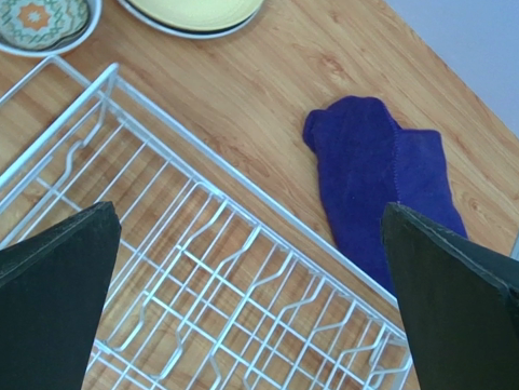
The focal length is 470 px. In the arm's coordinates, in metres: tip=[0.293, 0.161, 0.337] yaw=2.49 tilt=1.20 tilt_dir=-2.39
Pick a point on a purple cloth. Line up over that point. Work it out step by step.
Purple cloth: pixel (382, 173)
Spot straight below the gripper: (116, 267)
Error right in the picture ~ 0.302 m
Error up in the picture ~ 0.118 m
Picture right, in the arm's axes = (cos(yaw), sin(yaw)) = (cos(2.49), sin(2.49)) = (-0.795, 0.606)
Picture up, in the arm's axes = (-sin(yaw), cos(yaw)) = (-0.606, -0.795)
Move = error right * picture right + error up * picture up = 0.302 * (-0.795, 0.606) + 0.118 * (-0.606, -0.795) = (-0.312, 0.089) m
Goal = tip + move = (0.293, 0.161) + (-0.312, 0.089) = (-0.019, 0.250) m
Length of the move = sqrt((-0.312)**2 + 0.089**2) = 0.324 m
Lined up before moving (within 0.02 m)? 0.324 >= 0.02, so no
